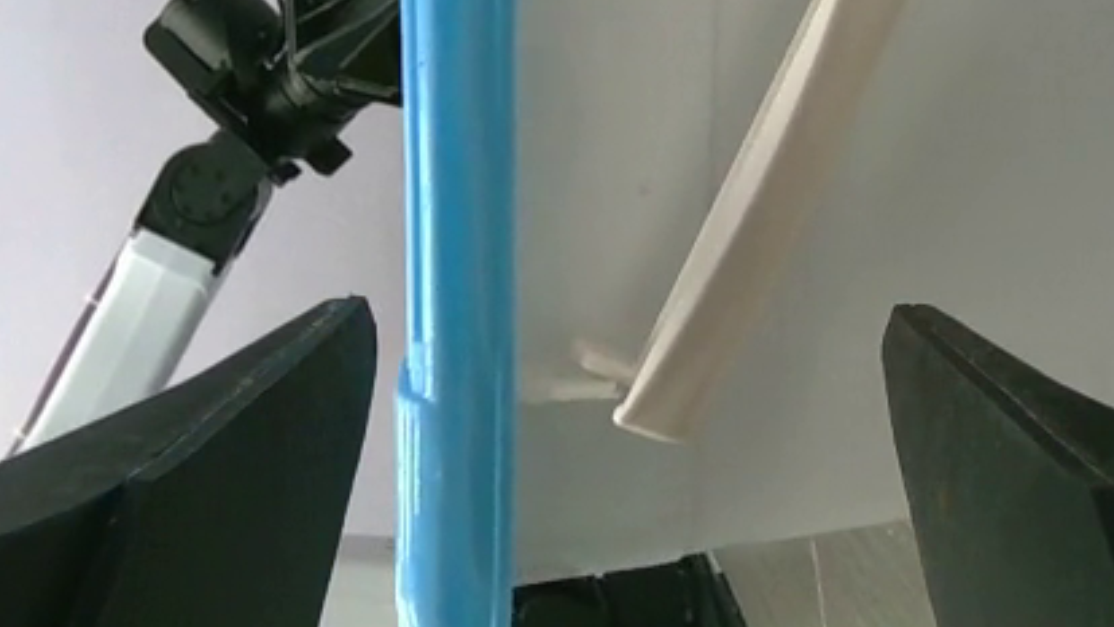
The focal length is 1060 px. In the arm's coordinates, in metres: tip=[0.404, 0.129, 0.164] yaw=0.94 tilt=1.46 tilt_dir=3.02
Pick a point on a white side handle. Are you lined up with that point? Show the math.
White side handle: at (797, 135)
Spot straight below the gripper: (701, 322)
Gap right in the picture ≈ 0.011 m
Gap up in the picture ≈ 0.025 m
Picture right, in the arm's axes = (cos(yaw), sin(yaw)) = (cos(0.94), sin(0.94)) = (0.590, 0.808)
Picture up, in the arm's axes = (-sin(yaw), cos(yaw)) = (-0.808, 0.590)
Move = gap right · picture right + gap up · picture up = 0.011 · (0.590, 0.808) + 0.025 · (-0.808, 0.590) = (-0.014, 0.024) m
Goal = tip + move = (0.404, 0.129) + (-0.014, 0.024) = (0.390, 0.153) m
Length of the move = √((-0.014)² + 0.024²) = 0.028 m
Lined up (within 0.02 m)? 0.028 ≥ 0.02, so no
